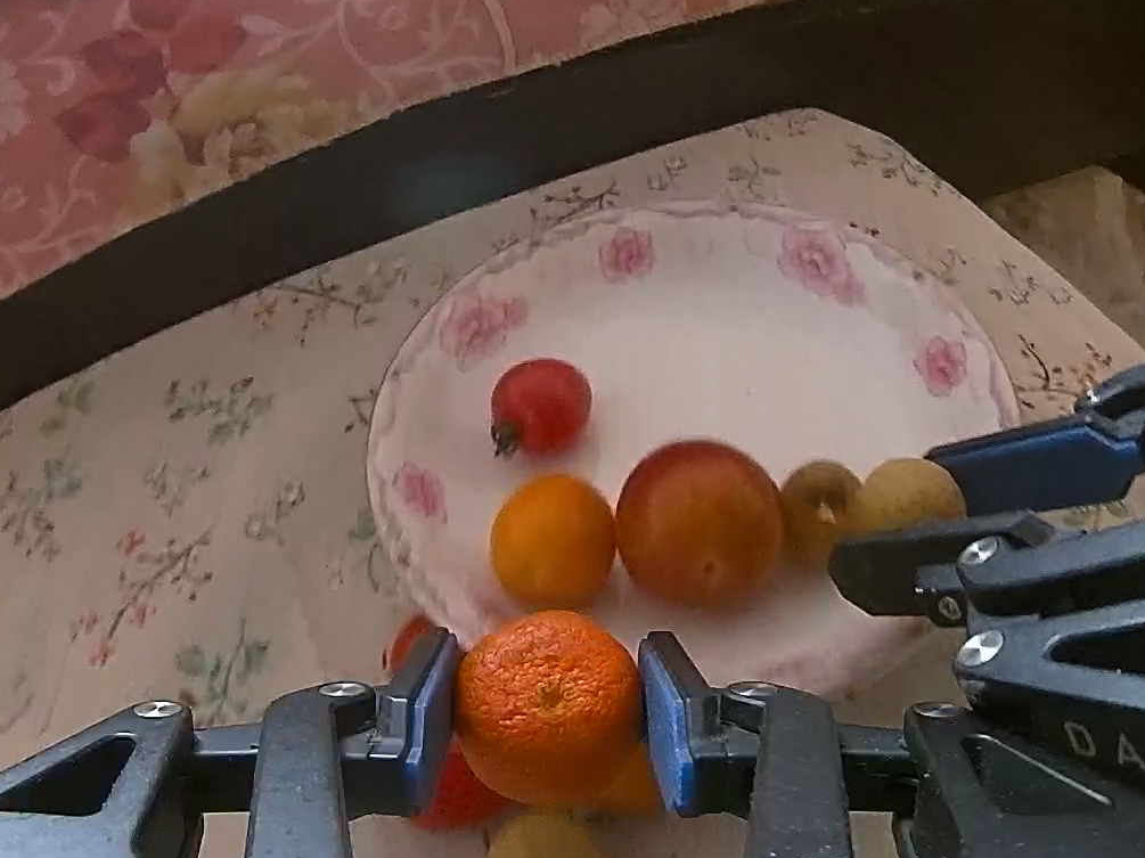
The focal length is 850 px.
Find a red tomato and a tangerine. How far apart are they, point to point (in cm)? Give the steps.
Red tomato: pixel (542, 405), depth: about 24.7 cm
Tangerine: pixel (546, 703), depth: about 13.4 cm
Gap in the image plane: about 5.5 cm
Depth gap = 24.7 - 13.4 = 11.3 cm
Straight-line distance = sqrt(gap in the image plane^2 + depth gap^2) = sqrt(5.5^2 + 11.3^2) = 12.6 cm
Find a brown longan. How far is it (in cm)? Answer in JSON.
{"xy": [819, 492], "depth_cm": 21.0}
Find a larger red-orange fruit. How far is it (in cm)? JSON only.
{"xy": [700, 521], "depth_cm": 19.8}
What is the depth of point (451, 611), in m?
0.202
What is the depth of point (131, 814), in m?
0.068
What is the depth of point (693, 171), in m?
0.355
